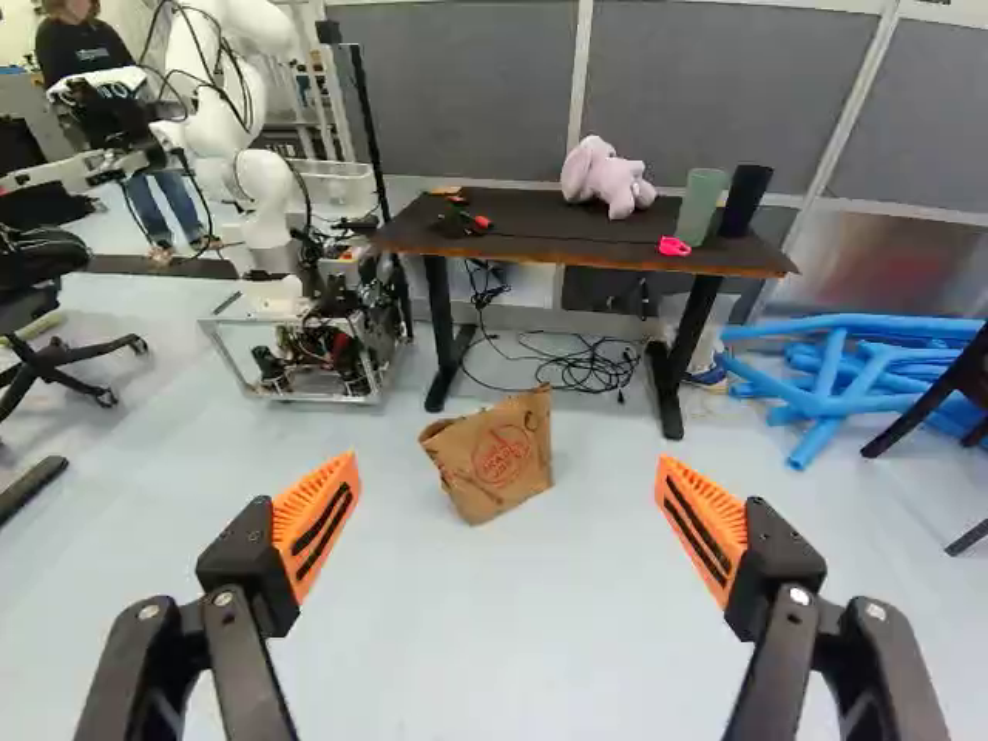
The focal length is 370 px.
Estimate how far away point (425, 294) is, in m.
1.82
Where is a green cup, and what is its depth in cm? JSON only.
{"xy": [698, 209], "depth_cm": 90.5}
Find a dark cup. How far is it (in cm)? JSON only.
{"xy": [744, 203], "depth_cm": 96.9}
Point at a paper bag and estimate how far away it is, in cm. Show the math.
Pixel: (497, 460)
Edges: (440, 479), (550, 441)
Size in pixels = √((550 - 440)² + (479 - 441)²) = 116 px
Physical size ≈ 33.3 cm
Distance from the camera = focal length × physical size / size in pixels = 370 × 33.3 / 116 = 106.2 cm
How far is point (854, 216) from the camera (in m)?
1.36
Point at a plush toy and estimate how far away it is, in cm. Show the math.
Pixel: (610, 181)
Edges: (565, 158), (648, 206)
Size in pixels = √((648 - 565)² + (206 - 158)²) = 96 px
Physical size ≈ 30.6 cm
Distance from the camera = focal length × physical size / size in pixels = 370 × 30.6 / 96 = 117.9 cm
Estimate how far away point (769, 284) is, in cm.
151.3
